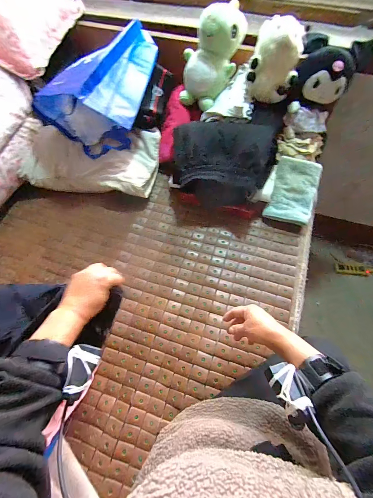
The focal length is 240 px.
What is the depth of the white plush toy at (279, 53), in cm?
65.6
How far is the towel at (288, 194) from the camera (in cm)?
68.6
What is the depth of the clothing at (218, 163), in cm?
66.1
